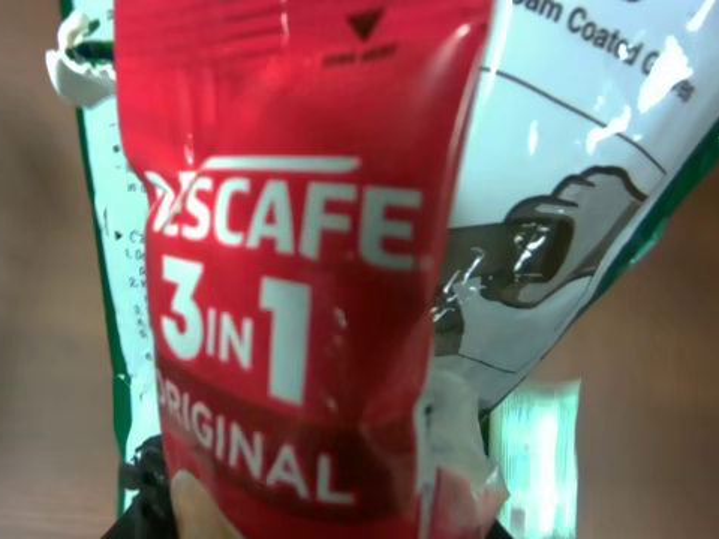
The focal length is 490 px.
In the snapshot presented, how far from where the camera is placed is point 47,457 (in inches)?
13.56

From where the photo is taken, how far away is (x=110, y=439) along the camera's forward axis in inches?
14.27

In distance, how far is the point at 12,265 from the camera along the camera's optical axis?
0.36 metres

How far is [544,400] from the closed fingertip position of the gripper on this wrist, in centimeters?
46.8

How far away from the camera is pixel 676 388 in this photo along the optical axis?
0.58 meters

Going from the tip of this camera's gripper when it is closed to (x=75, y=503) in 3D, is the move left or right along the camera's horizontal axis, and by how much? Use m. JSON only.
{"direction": "left", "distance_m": 0.205}

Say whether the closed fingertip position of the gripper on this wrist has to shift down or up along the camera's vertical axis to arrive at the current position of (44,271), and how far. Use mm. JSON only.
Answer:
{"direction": "up", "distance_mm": 32}

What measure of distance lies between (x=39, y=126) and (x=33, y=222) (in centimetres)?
8.3

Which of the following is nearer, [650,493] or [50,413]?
[50,413]

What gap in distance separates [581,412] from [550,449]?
58 mm

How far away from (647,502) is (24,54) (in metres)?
0.74

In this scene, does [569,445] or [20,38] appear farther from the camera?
[569,445]

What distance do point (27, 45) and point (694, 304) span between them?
754 millimetres

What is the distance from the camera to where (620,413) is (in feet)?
1.79

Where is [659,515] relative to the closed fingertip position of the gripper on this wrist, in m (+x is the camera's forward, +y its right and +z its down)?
(0.447, 0.327, 0.228)

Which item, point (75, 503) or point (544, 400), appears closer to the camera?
point (75, 503)

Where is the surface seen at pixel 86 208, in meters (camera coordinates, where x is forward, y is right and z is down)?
(0.384, -0.227, -0.050)

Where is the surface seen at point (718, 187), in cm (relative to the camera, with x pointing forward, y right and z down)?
(66.6, 46.1, -10.5)

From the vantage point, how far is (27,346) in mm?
351

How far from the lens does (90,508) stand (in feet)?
1.15

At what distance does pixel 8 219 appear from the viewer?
361mm

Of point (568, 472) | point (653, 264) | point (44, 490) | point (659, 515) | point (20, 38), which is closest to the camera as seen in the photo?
point (44, 490)

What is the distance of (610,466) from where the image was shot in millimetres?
529

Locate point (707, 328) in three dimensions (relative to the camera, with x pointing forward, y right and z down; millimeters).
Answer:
(615, 414, 71)

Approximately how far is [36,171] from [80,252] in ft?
0.25

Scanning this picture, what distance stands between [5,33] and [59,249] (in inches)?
7.59

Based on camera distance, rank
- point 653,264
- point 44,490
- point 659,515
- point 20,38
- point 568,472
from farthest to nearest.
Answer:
1. point 653,264
2. point 659,515
3. point 568,472
4. point 20,38
5. point 44,490
